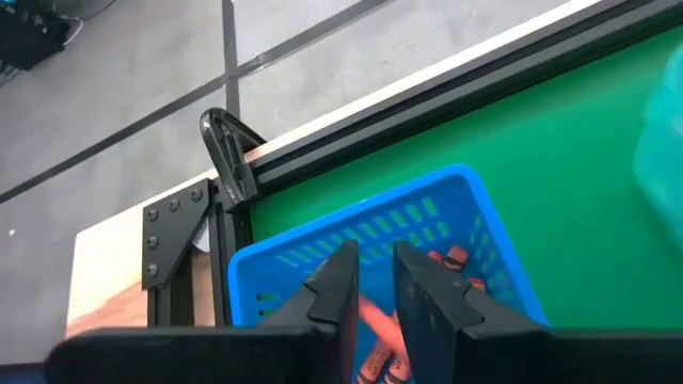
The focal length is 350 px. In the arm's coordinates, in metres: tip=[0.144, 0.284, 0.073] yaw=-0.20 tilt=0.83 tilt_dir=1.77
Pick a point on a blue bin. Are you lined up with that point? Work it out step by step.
Blue bin: at (427, 214)
Spot straight below the gripper: (424, 286)
Offset right in the picture ≈ 0.011 m
Offset up in the picture ≈ 0.025 m
Picture right, in the arm's axes = (cos(yaw), sin(yaw)) = (cos(-0.20), sin(-0.20)) = (0.980, -0.199)
Picture up, in the arm's axes = (-sin(yaw), cos(yaw)) = (0.199, 0.980)
Move = offset right × picture right + offset up × picture up = 0.011 × (0.980, -0.199) + 0.025 × (0.199, 0.980) = (0.016, 0.022) m
Target = tip + move = (0.144, 0.284) + (0.016, 0.022) = (0.160, 0.306) m
Distance to move = √(0.016² + 0.022²) = 0.027 m
Lined up (within 0.02 m)? 0.027 ≥ 0.02, so no
